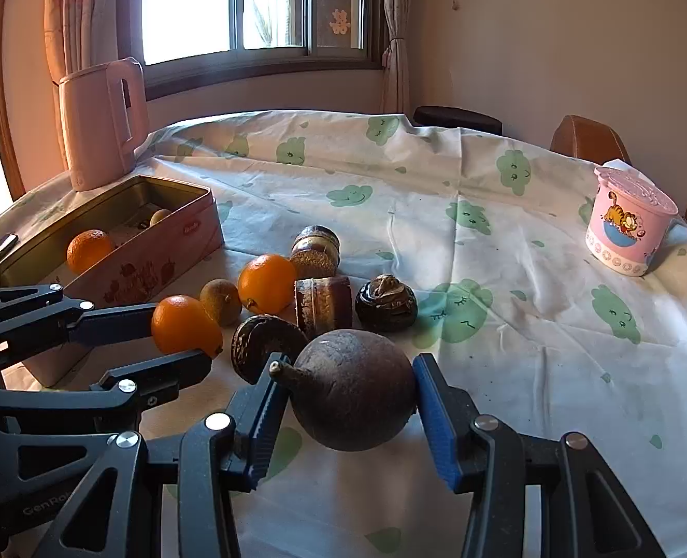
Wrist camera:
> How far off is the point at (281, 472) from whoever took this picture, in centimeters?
Approximately 11.7 cm.
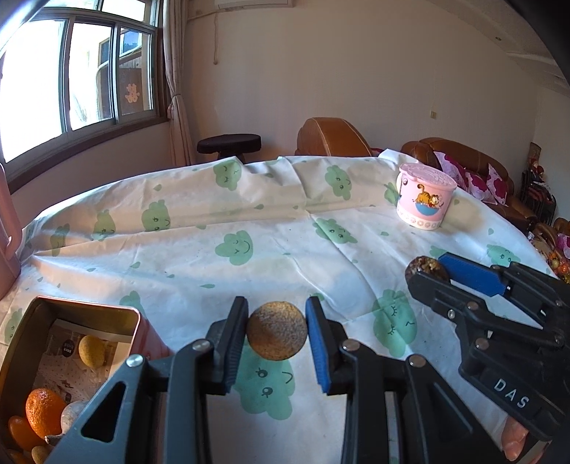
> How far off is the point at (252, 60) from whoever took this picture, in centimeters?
Approximately 177.5 cm.
